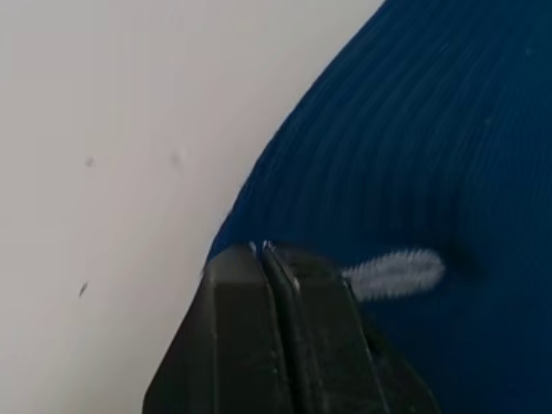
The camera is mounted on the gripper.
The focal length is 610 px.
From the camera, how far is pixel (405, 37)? Depth: 0.134 m.
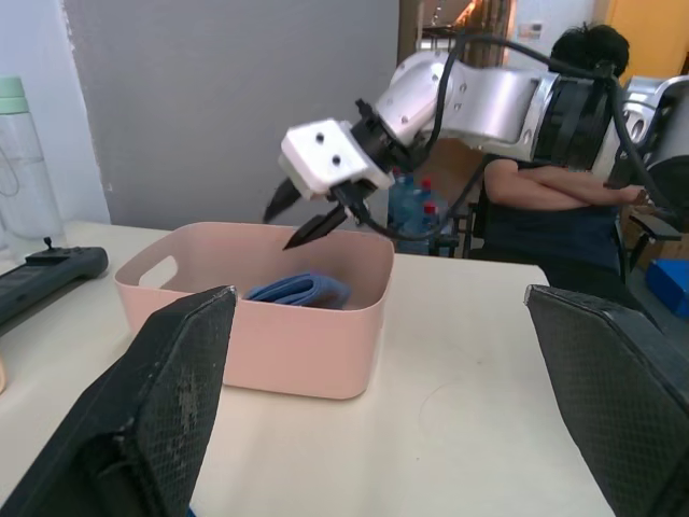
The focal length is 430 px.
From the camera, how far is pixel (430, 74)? Depth: 0.313 m.
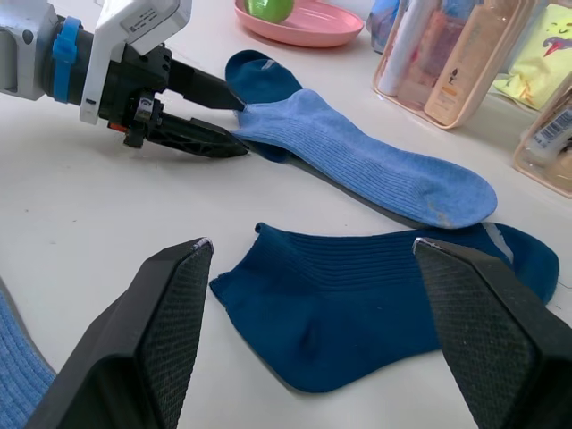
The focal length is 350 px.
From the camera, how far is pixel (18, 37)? Depth: 0.190 m.
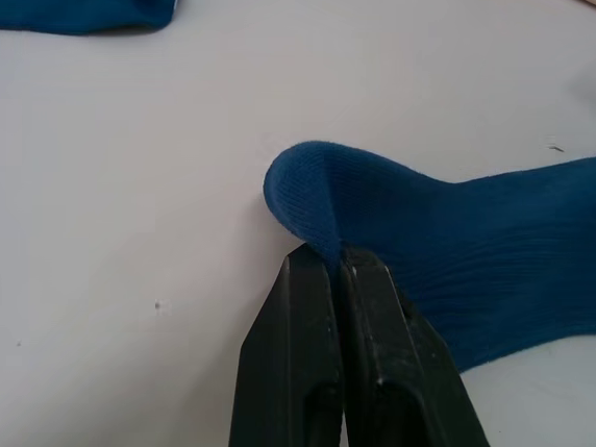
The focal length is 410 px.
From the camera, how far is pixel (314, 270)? Depth: 0.076 m.
